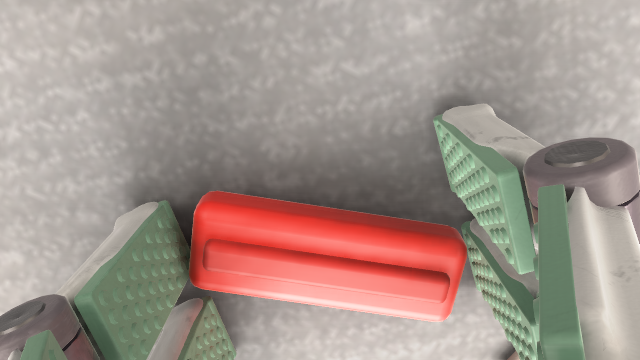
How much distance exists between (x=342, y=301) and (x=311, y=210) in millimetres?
24

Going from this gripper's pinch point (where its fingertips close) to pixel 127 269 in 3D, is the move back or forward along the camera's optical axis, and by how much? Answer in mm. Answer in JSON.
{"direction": "back", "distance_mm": 19}

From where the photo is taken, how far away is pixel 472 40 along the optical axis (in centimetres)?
12.4

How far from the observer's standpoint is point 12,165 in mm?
134

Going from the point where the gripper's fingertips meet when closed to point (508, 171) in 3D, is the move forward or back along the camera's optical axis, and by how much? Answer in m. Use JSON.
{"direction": "back", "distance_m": 0.041}

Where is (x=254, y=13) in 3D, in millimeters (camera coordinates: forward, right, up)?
(122, -15, 39)

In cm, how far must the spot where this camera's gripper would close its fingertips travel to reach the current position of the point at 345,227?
1.1

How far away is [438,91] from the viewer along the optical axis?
0.128m

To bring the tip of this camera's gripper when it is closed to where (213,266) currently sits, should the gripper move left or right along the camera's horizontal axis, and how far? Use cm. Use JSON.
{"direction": "left", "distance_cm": 2.7}

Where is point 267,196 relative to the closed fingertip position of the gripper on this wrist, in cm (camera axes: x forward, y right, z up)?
(0.9, -1.5, 1.7)

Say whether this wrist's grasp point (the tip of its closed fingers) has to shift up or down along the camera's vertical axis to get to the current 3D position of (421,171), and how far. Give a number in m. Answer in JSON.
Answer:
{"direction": "up", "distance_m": 0.024}

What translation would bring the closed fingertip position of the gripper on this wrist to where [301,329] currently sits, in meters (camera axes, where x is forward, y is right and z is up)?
(0.023, -0.007, -0.021)

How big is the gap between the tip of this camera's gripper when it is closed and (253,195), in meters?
0.028

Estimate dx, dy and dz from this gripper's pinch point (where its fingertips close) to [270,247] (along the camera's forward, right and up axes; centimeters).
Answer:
(-0.2, -1.4, 0.6)

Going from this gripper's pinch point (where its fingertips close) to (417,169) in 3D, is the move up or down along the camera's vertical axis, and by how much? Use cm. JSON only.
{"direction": "up", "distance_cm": 2.4}

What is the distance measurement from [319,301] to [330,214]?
22 mm

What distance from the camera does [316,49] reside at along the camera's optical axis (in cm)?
12.4

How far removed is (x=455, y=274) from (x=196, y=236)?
6.4cm

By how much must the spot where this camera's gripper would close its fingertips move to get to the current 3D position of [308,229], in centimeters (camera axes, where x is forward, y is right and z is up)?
(-0.2, -0.5, 1.0)

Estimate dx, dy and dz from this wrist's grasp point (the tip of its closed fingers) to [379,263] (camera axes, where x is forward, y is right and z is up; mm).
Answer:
(0, 13, 2)
